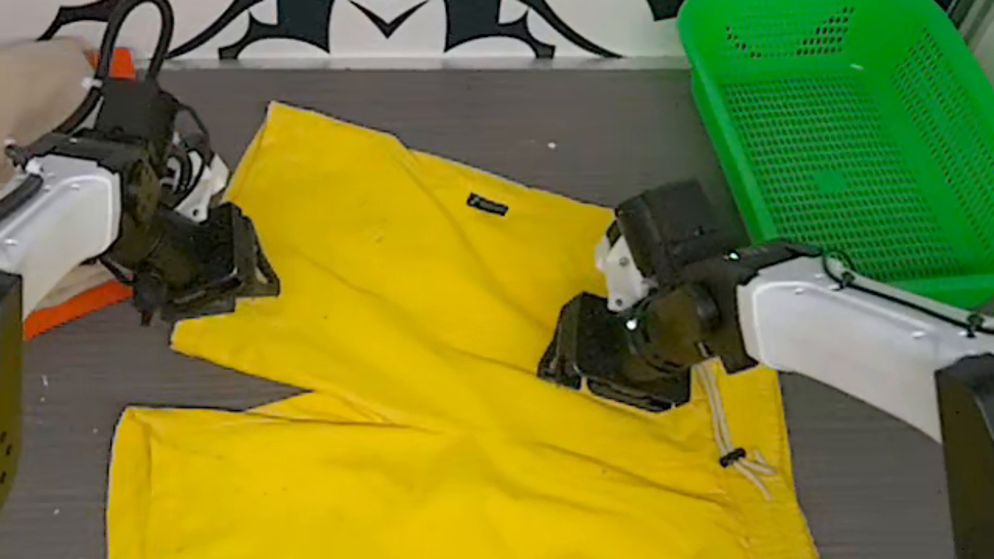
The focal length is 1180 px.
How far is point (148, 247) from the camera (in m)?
0.868
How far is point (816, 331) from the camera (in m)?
0.654
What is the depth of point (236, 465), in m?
0.940
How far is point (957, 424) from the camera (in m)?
0.522
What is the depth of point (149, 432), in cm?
94.2
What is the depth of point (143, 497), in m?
0.928
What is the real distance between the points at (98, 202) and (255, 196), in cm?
40.6
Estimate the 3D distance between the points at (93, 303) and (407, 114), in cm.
39.2
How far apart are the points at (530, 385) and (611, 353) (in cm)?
12.9
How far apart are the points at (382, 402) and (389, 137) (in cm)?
29.9
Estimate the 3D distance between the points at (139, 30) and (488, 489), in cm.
61.9
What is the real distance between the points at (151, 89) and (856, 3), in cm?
75.6
